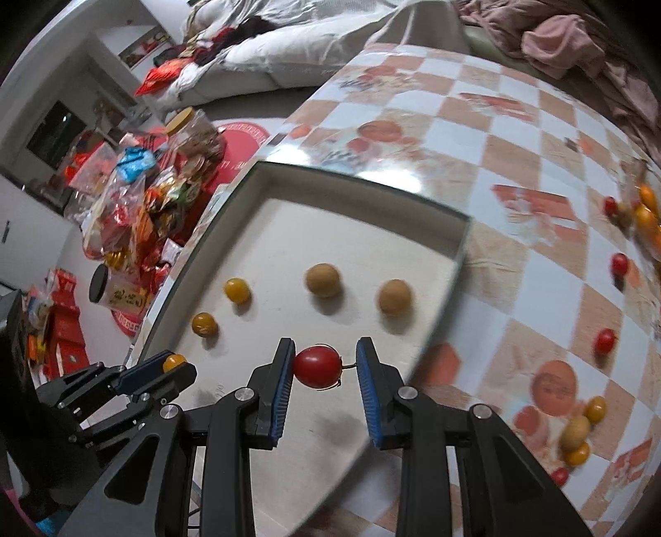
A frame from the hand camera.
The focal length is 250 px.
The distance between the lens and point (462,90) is 234 millimetres.
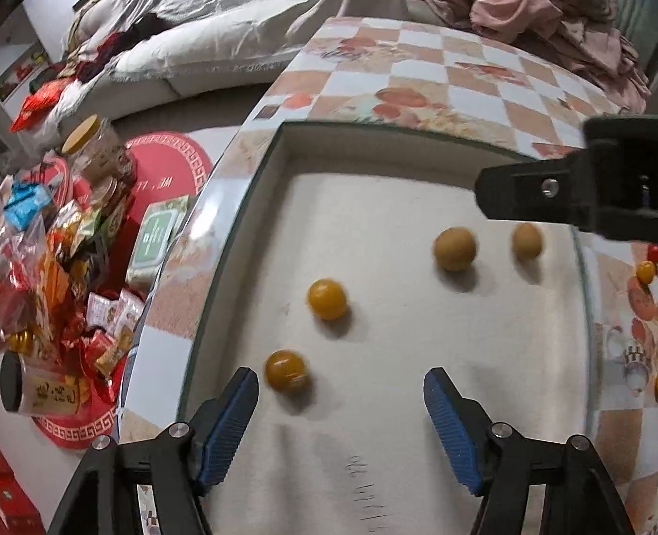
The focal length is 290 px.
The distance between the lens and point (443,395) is 89 millimetres.
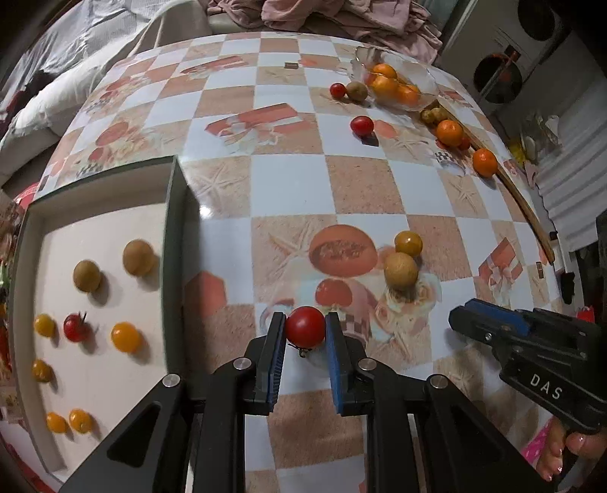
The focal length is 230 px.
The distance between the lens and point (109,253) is 140 millimetres.
